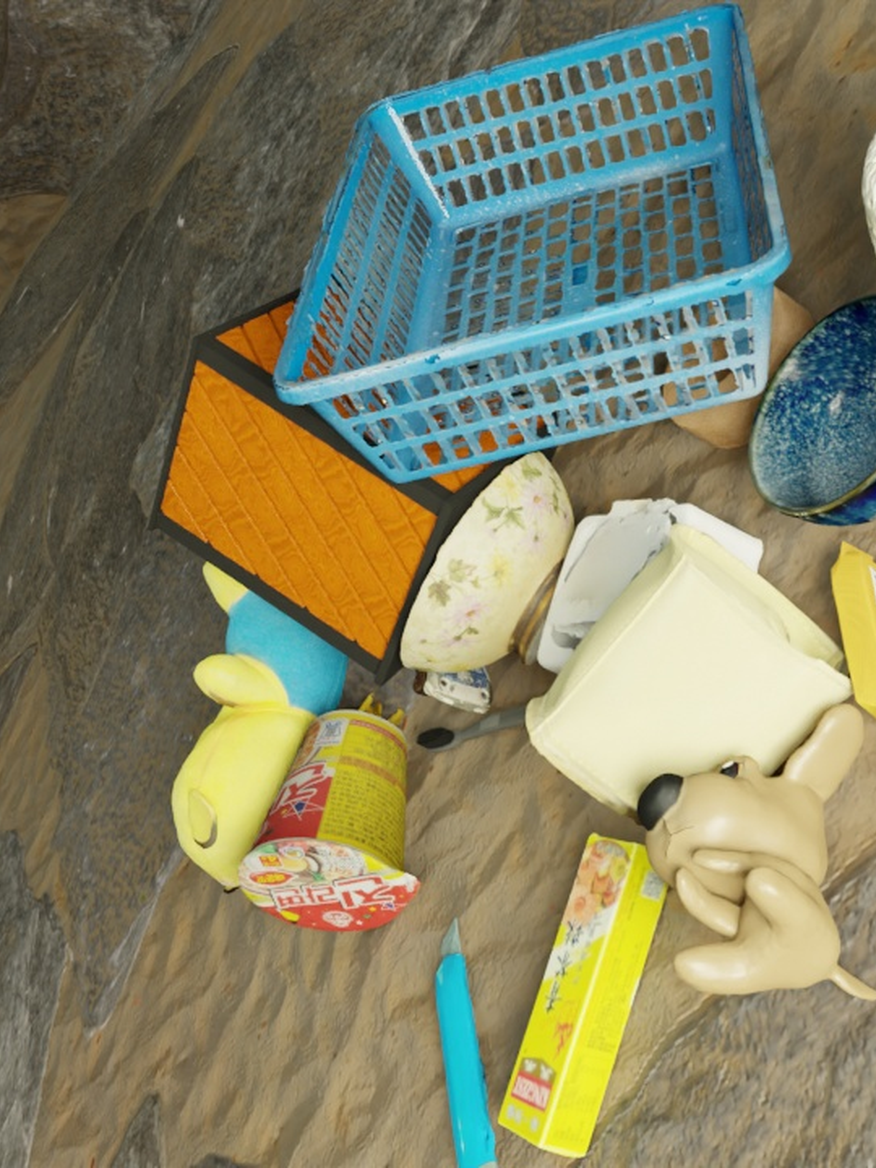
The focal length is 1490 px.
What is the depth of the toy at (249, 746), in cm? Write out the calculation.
Opposite edges: (268, 602), (229, 891)
Actual size ≈ 19.7 cm
Size in the image = sqrt((268 - 229)^2 + (891 - 602)^2) = 292 px
Distance = focal length * actual size / size in the image = 1490 * 19.7 / 292 = 100.5 cm
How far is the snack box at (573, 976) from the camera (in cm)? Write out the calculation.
Opposite edges: (638, 844), (538, 1148)
Actual size ≈ 15.6 cm
Size in the image = sqrt((638 - 538)^2 + (1148 - 844)^2) = 320 px
Distance = focal length * actual size / size in the image = 1490 * 15.6 / 320 = 72.6 cm
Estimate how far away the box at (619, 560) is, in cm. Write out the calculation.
Opposite edges: (526, 659), (760, 540)
Actual size ≈ 13.8 cm
Size in the image = sqrt((760 - 526)^2 + (659 - 540)^2) = 263 px
Distance = focal length * actual size / size in the image = 1490 * 13.8 / 263 = 78.2 cm
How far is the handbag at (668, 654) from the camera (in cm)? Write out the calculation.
Opposite edges: (776, 590), (600, 803)
Actual size ≈ 12.9 cm
Size in the image = sqrt((776 - 600)^2 + (803 - 590)^2) = 276 px
Distance = focal length * actual size / size in the image = 1490 * 12.9 / 276 = 69.6 cm
